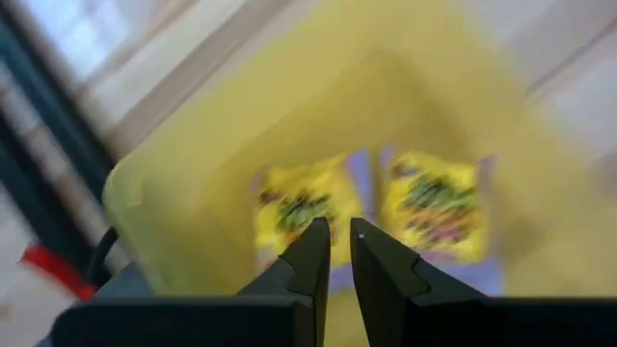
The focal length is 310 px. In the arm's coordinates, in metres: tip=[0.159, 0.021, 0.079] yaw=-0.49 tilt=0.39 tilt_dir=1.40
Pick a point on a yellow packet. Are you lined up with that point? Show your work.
Yellow packet: at (434, 211)
Where the gripper would land: (345, 210)
Gap right in the image ~ 0.050 m
Gap up in the image ~ 0.000 m
Image right, in the arm's axes = (cos(yaw), sin(yaw)) = (cos(-0.49), sin(-0.49)) = (0.882, -0.471)
Image up, in the arm's axes = (-sin(yaw), cos(yaw)) = (0.471, 0.882)
Move = gap right * image right + gap up * image up = 0.050 * (0.882, -0.471) + 0.000 * (0.471, 0.882) = (0.044, -0.024) m
Target = tip + move = (0.159, 0.021) + (0.044, -0.024) = (0.203, -0.003) m
Length of the move = sqrt(0.044**2 + (-0.024)**2) = 0.050 m
Lined up (within 0.02 m)? 0.050 >= 0.02, so no
